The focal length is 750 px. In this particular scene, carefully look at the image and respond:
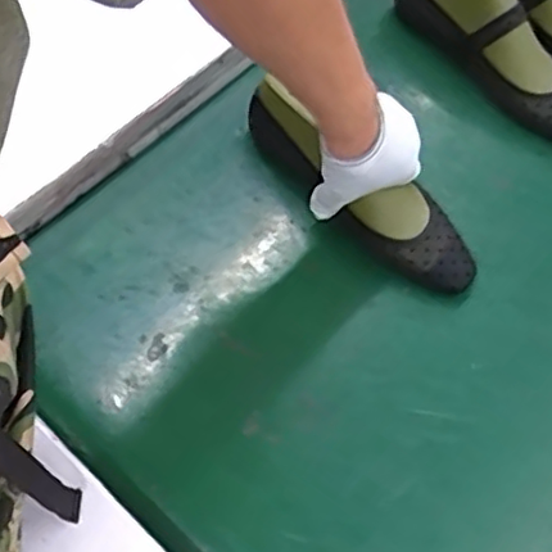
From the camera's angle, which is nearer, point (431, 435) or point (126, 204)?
point (431, 435)

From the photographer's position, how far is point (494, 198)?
2.699 ft

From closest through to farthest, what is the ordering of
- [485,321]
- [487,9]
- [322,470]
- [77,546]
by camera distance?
[77,546] → [322,470] → [485,321] → [487,9]

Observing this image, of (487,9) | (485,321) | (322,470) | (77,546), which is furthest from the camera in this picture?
(487,9)

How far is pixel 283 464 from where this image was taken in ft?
2.149

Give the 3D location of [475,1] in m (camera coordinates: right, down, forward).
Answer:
(0.224, -0.307, 0.837)

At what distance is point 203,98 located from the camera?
2.844 feet

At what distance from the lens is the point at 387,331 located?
0.731 m

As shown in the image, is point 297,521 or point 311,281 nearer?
point 297,521

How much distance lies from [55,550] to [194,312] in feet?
0.812

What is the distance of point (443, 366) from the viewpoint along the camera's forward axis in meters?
0.712

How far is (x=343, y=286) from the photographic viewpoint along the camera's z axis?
75.6 centimetres

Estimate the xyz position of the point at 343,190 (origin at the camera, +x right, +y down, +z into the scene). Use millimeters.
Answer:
(63, -80, 696)

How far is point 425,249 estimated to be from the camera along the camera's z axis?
2.454 feet

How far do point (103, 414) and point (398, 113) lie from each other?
392 mm

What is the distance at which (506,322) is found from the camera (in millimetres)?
749

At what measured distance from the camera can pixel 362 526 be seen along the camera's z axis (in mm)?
632

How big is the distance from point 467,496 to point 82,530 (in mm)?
328

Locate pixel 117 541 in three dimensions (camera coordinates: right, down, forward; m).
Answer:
(-0.124, 0.207, 0.583)

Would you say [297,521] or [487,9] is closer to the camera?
[297,521]

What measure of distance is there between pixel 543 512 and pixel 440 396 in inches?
5.15

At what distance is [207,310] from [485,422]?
0.928 feet

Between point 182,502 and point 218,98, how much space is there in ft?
1.533
